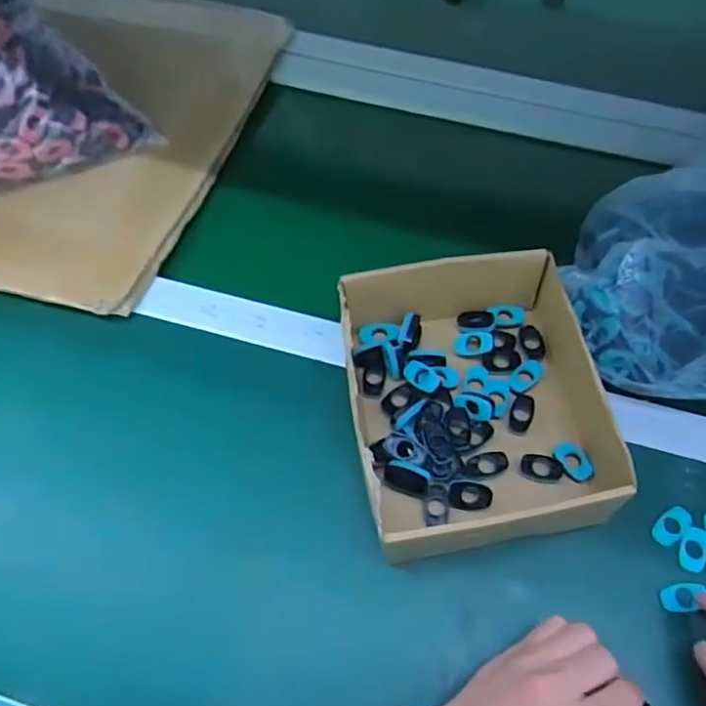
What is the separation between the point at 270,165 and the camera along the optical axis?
0.77 metres

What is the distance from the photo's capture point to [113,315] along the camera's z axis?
0.53m

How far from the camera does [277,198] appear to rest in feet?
2.60

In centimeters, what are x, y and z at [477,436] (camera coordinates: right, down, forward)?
(9.7, 6.5, 43.4)

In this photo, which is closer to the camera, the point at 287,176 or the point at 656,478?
the point at 656,478

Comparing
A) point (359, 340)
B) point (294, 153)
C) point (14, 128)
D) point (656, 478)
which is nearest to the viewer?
point (656, 478)

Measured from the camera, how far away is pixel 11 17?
1.852ft

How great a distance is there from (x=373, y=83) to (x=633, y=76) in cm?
38.5

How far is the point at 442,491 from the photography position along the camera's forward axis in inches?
16.26

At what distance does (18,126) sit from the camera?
1.883ft

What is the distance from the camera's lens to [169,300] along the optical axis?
55.2 cm

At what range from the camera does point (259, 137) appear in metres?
0.75

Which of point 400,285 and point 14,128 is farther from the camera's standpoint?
point 14,128

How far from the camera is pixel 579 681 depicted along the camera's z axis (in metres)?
0.30

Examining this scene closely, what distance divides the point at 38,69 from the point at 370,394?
404 mm

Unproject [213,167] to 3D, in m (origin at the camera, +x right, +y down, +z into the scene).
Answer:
(-0.135, -0.182, 0.624)

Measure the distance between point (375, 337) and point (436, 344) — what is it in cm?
5.2

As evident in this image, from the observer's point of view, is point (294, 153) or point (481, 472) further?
point (294, 153)

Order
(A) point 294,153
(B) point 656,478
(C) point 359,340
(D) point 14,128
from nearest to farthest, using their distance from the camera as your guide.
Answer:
(B) point 656,478 < (C) point 359,340 < (D) point 14,128 < (A) point 294,153

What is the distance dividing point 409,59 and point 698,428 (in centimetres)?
54.1

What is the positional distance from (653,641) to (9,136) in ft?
2.22

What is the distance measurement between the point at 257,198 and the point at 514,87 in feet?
1.12

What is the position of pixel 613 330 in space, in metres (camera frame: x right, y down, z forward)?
(0.207, -0.017, 0.439)
